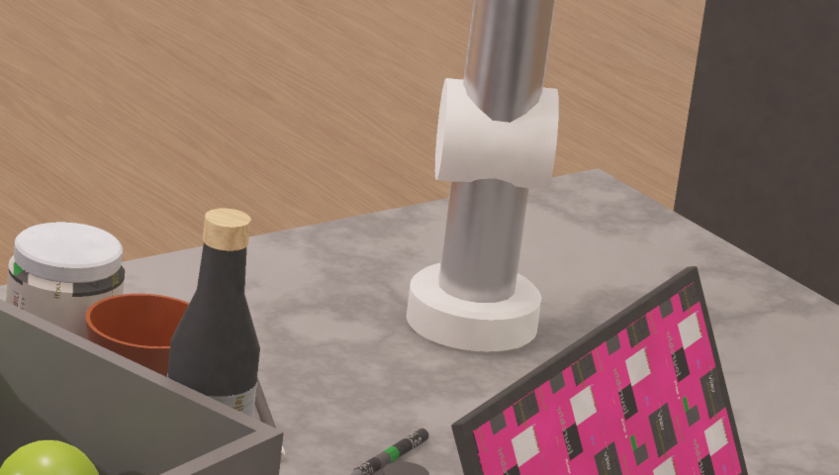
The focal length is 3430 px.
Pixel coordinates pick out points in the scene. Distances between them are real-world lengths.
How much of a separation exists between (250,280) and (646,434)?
535 millimetres

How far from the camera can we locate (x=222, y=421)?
2235 mm

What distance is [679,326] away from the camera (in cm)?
233.0

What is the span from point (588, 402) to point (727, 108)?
4.425 ft

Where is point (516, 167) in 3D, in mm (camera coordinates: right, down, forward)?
(74, -53, 2593)

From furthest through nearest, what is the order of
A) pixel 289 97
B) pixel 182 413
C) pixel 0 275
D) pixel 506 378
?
pixel 289 97 > pixel 0 275 > pixel 506 378 > pixel 182 413

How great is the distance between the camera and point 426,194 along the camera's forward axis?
4.762m

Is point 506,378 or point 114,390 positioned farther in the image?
point 506,378

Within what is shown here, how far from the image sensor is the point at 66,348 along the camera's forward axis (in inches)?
90.90

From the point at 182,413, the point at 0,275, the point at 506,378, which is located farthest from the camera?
the point at 0,275

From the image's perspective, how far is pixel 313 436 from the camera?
2484 millimetres

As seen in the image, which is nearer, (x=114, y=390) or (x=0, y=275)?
(x=114, y=390)

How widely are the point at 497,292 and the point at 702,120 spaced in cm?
96.4

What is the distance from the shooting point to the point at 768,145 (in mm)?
3493

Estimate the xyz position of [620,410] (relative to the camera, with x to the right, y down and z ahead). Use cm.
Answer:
(13.2, 11.3, 225.4)

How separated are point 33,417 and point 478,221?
17.07 inches

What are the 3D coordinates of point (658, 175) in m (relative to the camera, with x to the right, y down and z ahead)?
(0.343, -0.089, 4.922)

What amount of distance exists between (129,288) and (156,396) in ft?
1.387

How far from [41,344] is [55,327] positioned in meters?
0.016

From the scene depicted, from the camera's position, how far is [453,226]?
263.4cm

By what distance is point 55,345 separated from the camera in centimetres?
231.5

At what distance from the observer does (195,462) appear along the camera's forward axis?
2.168 metres
